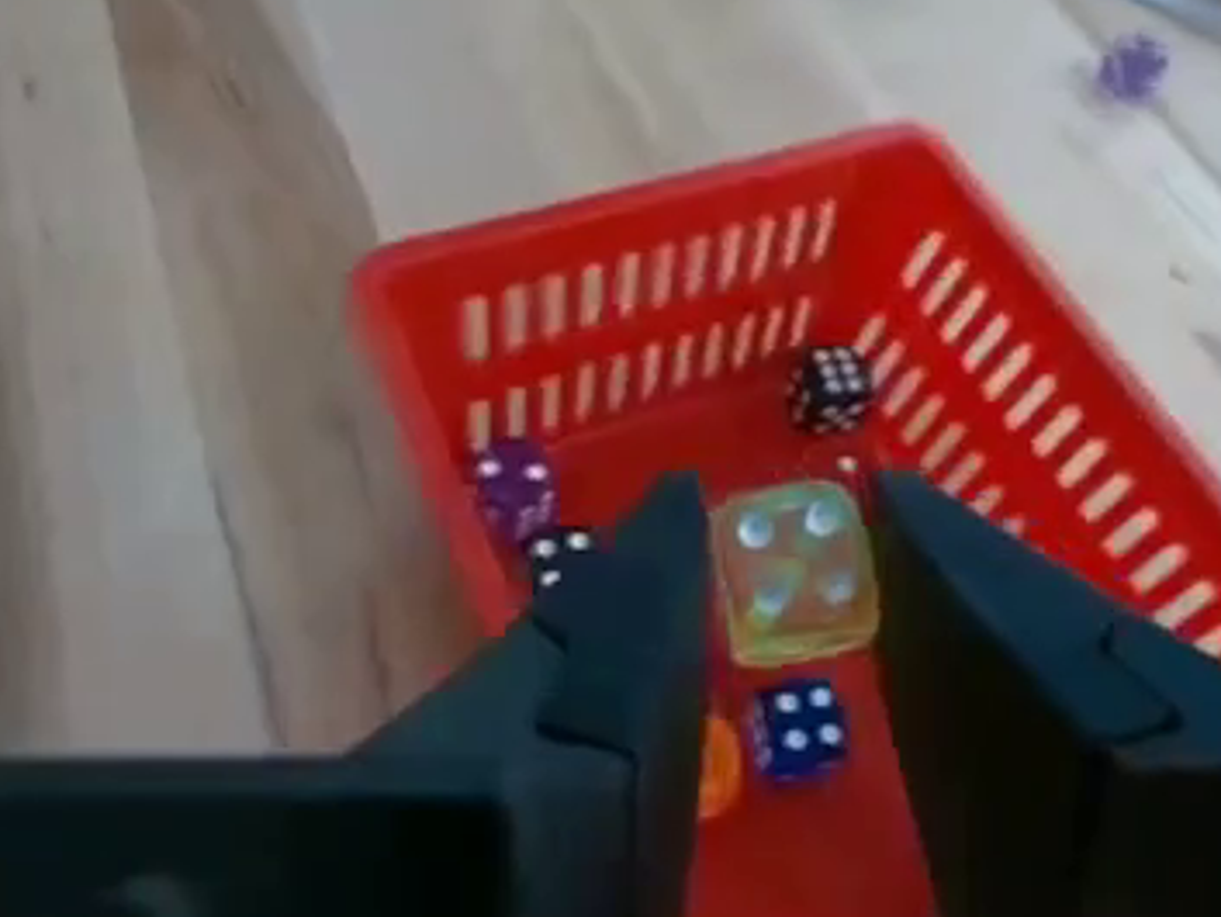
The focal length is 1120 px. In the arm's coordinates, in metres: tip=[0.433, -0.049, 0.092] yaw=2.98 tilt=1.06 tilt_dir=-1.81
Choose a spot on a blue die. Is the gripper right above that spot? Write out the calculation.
Blue die: pixel (797, 721)
Spot straight below the gripper: (672, 807)
Gap right in the picture ~ 0.019 m
Gap up in the picture ~ 0.010 m
Picture right, in the arm's axes = (cos(yaw), sin(yaw)) = (cos(2.98), sin(2.98)) = (-0.987, 0.161)
Picture up, in the arm's axes = (-sin(yaw), cos(yaw)) = (-0.161, -0.987)
Move = gap right * picture right + gap up * picture up = 0.019 * (-0.987, 0.161) + 0.010 * (-0.161, -0.987) = (-0.020, -0.007) m
Target = tip + move = (0.433, -0.049) + (-0.020, -0.007) = (0.413, -0.056) m
Length of the move = sqrt((-0.020)**2 + (-0.007)**2) = 0.021 m
Lined up (within 0.02 m)? 0.021 >= 0.02, so no
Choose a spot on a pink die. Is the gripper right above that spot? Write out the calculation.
Pink die: pixel (513, 479)
Spot straight below the gripper: (672, 807)
Gap right in the picture ~ -0.032 m
Gap up in the picture ~ 0.048 m
Picture right, in the arm's axes = (cos(yaw), sin(yaw)) = (cos(2.98), sin(2.98)) = (-0.987, 0.161)
Picture up, in the arm's axes = (-sin(yaw), cos(yaw)) = (-0.161, -0.987)
Move = gap right * picture right + gap up * picture up = -0.032 * (-0.987, 0.161) + 0.048 * (-0.161, -0.987) = (0.024, -0.053) m
Target = tip + move = (0.433, -0.049) + (0.024, -0.053) = (0.457, -0.102) m
Length of the move = sqrt(0.024**2 + (-0.053)**2) = 0.058 m
Lined up (within 0.02 m)? 0.058 >= 0.02, so no
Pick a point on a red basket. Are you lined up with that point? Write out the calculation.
Red basket: pixel (589, 323)
Spot straight below the gripper: (672, 807)
Gap right in the picture ~ -0.022 m
Gap up in the picture ~ 0.071 m
Picture right, in the arm's axes = (cos(yaw), sin(yaw)) = (cos(2.98), sin(2.98)) = (-0.987, 0.161)
Picture up, in the arm's axes = (-sin(yaw), cos(yaw)) = (-0.161, -0.987)
Move = gap right * picture right + gap up * picture up = -0.022 * (-0.987, 0.161) + 0.071 * (-0.161, -0.987) = (0.010, -0.074) m
Target = tip + move = (0.433, -0.049) + (0.010, -0.074) = (0.443, -0.123) m
Length of the move = sqrt(0.010**2 + (-0.074)**2) = 0.075 m
Lined up (within 0.02 m)? 0.075 >= 0.02, so no
